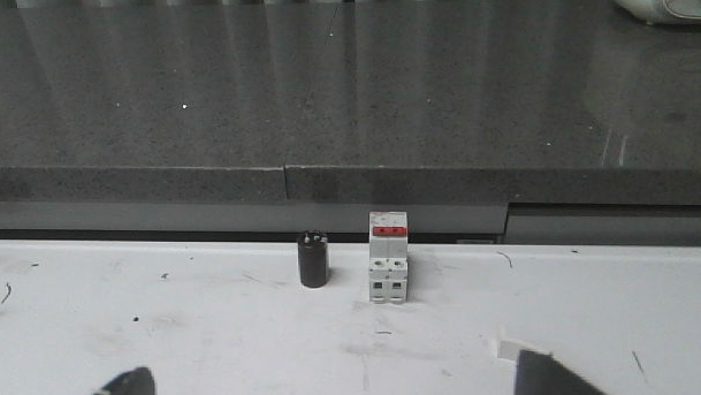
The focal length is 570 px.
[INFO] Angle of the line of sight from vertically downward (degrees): 58 degrees
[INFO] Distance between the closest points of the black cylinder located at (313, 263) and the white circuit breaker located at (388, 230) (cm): 4.3 cm
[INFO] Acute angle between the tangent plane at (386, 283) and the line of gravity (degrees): 0 degrees
